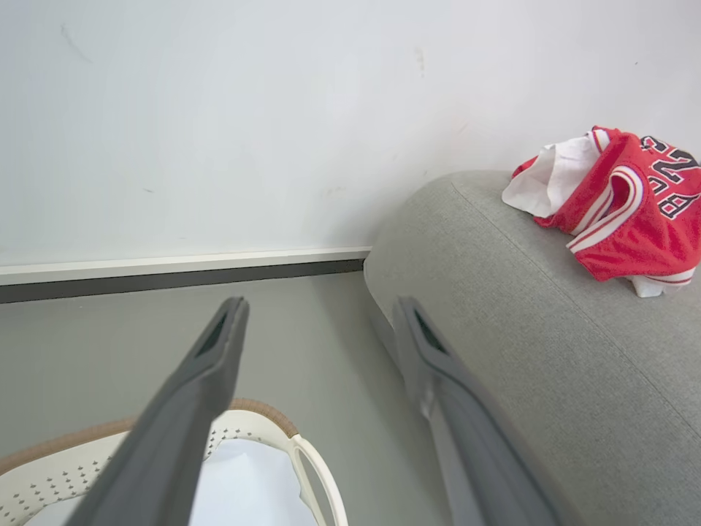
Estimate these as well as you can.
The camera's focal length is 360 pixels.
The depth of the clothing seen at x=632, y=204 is 15.3 inches.
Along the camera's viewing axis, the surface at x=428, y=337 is 3.4 inches out.
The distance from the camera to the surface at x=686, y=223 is 16.9 inches.
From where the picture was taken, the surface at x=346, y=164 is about 24.0 inches away.
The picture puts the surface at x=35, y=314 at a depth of 18.6 inches.
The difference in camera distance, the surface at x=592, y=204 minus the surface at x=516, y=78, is -8.8 inches.
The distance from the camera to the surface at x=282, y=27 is 16.4 inches.
